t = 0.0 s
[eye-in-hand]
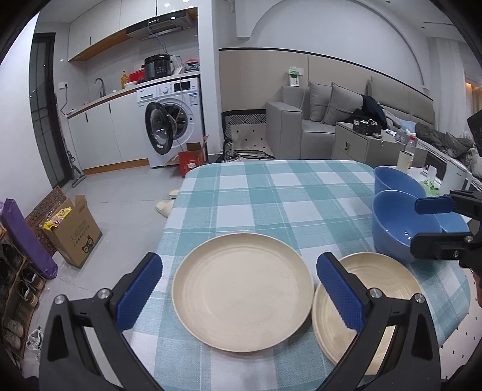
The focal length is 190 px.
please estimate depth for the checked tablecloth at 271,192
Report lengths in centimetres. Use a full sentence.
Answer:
Measured from the camera, the checked tablecloth at 271,192 is 46.6 centimeters away.
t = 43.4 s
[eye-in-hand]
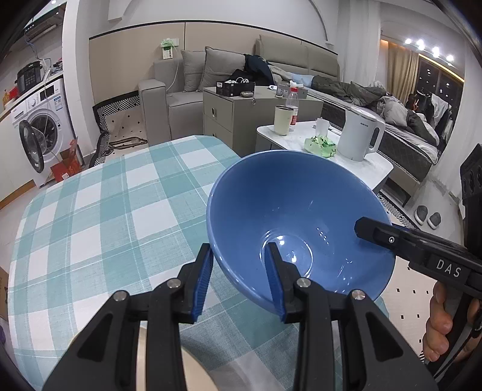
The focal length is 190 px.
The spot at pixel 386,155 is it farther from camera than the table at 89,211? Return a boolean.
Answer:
true
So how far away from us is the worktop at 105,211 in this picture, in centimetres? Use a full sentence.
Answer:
The distance from the camera to the worktop at 105,211 comes out to 30.4 centimeters.
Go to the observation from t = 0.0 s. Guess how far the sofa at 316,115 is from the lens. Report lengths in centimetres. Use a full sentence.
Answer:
The camera is separated from the sofa at 316,115 by 171.1 centimeters.
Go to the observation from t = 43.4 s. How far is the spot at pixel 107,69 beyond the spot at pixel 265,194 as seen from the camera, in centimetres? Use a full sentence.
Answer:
Depth-wise, the spot at pixel 107,69 exceeds the spot at pixel 265,194 by 94.7 centimeters.
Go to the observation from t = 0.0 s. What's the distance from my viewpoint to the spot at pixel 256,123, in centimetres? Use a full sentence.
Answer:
Measured from the camera, the spot at pixel 256,123 is 207.2 centimeters away.
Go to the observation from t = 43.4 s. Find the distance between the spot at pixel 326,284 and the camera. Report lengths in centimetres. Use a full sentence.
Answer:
The scene depth at the spot at pixel 326,284 is 15.4 centimeters.
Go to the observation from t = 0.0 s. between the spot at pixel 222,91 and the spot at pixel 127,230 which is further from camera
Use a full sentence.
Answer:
Measured from the camera, the farther of the spot at pixel 222,91 and the spot at pixel 127,230 is the spot at pixel 222,91.
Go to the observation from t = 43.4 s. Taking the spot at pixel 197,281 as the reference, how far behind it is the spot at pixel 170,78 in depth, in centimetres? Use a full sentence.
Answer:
Depth-wise, the spot at pixel 170,78 exceeds the spot at pixel 197,281 by 139.8 centimeters.
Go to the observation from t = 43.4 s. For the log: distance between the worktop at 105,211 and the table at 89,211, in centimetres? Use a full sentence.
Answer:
The distance of the worktop at 105,211 from the table at 89,211 is about 4.6 centimeters.
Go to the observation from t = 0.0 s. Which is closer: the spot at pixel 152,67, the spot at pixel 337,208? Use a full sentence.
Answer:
Comparing how far the spot at pixel 152,67 and the spot at pixel 337,208 are from the camera, the nearer is the spot at pixel 337,208.
